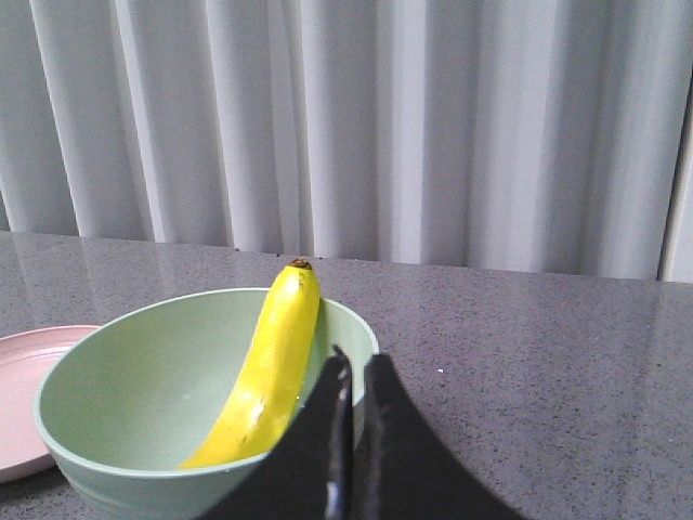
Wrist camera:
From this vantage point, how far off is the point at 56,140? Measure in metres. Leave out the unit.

0.85

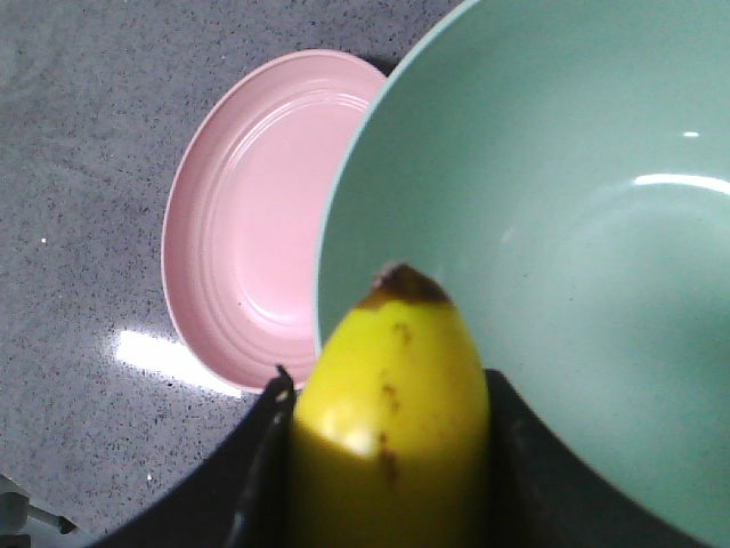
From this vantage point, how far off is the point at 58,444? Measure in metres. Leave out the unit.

0.45

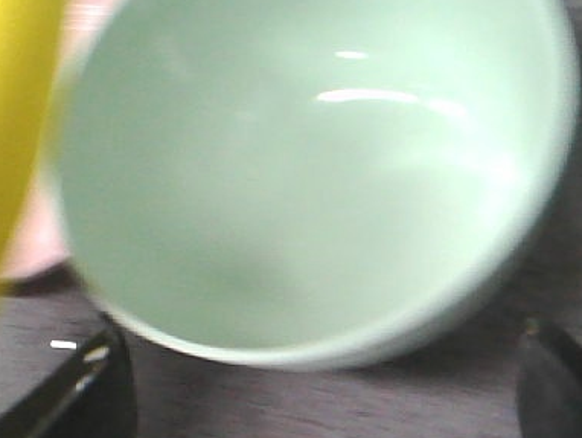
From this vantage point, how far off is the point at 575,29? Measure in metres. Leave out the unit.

0.35

